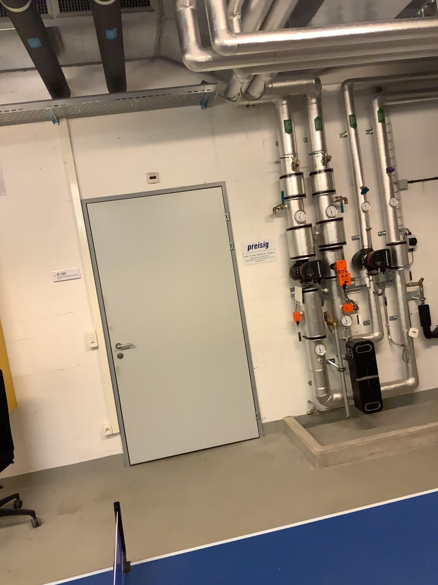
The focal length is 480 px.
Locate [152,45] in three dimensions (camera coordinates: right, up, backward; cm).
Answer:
(-49, 181, -366)

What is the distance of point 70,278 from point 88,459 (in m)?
1.53

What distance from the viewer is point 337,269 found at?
4.03 metres

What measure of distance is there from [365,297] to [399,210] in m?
0.85

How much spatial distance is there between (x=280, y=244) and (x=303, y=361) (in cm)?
105

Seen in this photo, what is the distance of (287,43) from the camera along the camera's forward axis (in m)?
2.63

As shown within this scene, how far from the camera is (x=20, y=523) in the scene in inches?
132

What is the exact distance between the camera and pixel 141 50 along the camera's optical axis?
3719 mm

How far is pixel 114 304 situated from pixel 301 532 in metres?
2.84

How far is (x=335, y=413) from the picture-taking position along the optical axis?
432 cm

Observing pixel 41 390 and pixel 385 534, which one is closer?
pixel 385 534

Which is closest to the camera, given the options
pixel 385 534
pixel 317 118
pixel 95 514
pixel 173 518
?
pixel 385 534

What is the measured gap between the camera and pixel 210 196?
4.12 metres

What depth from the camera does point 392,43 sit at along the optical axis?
112 inches

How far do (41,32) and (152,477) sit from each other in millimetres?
3131

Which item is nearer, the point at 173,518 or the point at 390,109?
the point at 173,518

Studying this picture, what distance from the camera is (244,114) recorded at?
4.15 m

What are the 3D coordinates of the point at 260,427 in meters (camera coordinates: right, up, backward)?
(0.37, -1.24, -4.27)

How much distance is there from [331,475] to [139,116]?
3131mm

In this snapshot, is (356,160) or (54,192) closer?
(54,192)

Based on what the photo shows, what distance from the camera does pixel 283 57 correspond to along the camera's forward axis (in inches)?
110

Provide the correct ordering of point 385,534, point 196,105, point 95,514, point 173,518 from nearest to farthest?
point 385,534
point 173,518
point 95,514
point 196,105

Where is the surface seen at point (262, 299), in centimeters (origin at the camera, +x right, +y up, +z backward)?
(39, -12, -422)
